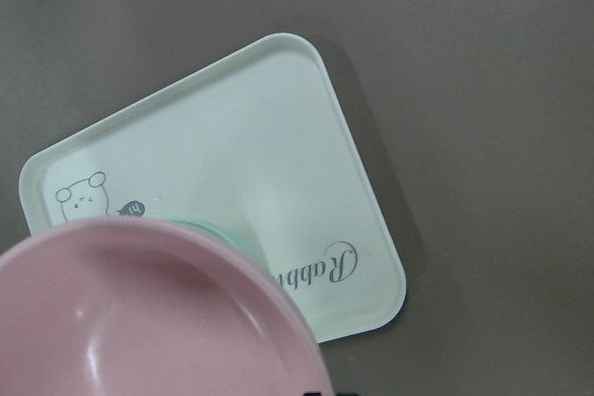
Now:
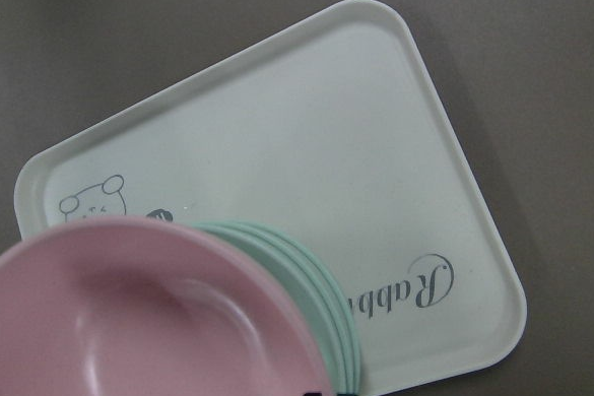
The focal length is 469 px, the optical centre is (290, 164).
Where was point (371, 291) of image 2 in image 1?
[296, 269]
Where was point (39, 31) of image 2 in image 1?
[30, 48]
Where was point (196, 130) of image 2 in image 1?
[161, 137]
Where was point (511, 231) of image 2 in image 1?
[400, 224]
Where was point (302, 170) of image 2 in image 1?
[243, 172]
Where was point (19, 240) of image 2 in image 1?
[25, 224]
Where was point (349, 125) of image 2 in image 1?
[280, 137]
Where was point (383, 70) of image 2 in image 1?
[306, 92]
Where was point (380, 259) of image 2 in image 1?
[302, 244]
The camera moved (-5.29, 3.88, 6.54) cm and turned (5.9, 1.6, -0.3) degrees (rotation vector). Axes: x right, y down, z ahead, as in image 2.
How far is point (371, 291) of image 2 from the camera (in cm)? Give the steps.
In image 1: (296, 269)
Lens distortion: small
Corrected for the turn = (296, 269) rotated by (-5.9, -1.6, 0.3) degrees = (282, 321)
Shift in x = 282 - 371 = -89 px
Pixels from centre = 282 - 290 = -8 px
Depth = (focal length × move right - pixels from centre × move ahead) / shift = (469 × (-5.29) - (-8) × 6.54) / (-89) = (-2481.01 - (-52.32)) / (-89) = -2428.69 / (-89) = 27.3 cm
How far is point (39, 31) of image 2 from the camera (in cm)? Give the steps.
In image 1: (30, 48)
Lens distortion: small
Corrected for the turn = (30, 48) rotated by (-5.9, -1.6, 0.3) degrees = (19, 95)
Shift in y = 95 - 31 = 64 px
Pixels from centre = 95 - 164 = -69 px
Depth = (focal length × move down - pixels from centre × move ahead) / shift = (469 × 3.88 - (-69) × 6.54) / 64 = (1819.72 - (-451.26)) / 64 = 2270.98 / 64 = 35.5 cm
